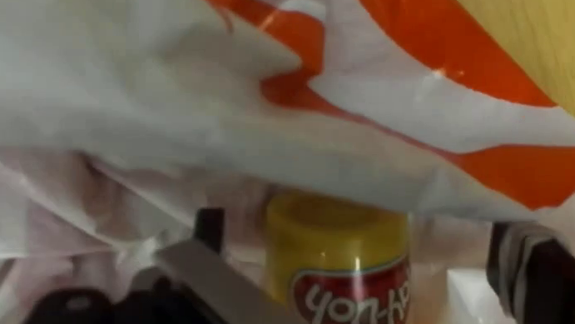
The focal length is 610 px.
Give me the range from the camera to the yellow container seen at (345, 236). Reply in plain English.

14.9 cm.

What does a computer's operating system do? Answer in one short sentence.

It manages the computer's hardware and lets other programs run.

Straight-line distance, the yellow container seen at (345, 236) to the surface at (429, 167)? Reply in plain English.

approx 2.6 cm

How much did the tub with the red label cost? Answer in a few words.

Can't tell from the photo.

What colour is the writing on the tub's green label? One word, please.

White, but the label is red.

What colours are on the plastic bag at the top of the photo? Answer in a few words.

White and orange.

